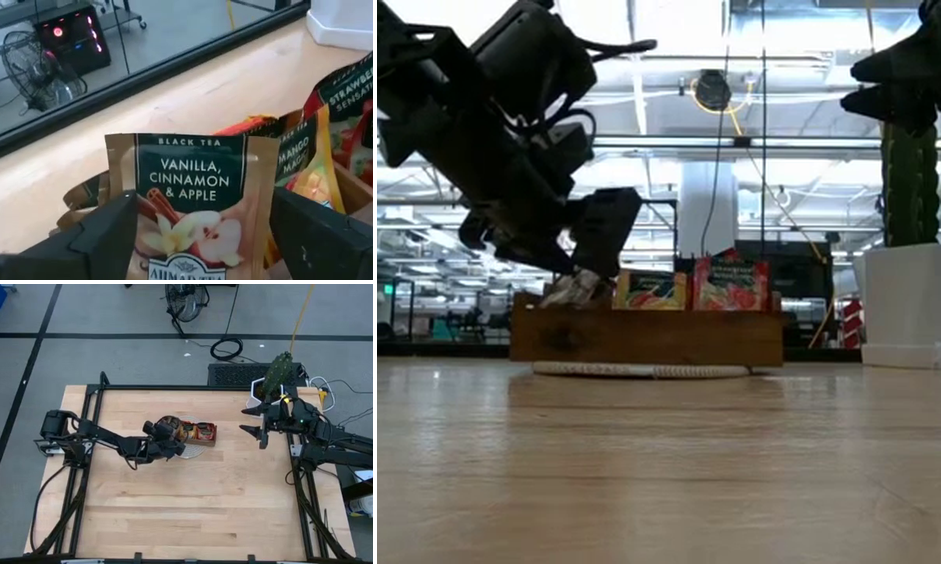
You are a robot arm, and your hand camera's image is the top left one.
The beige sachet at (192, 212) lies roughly 1.4 centimetres from the fingertips.
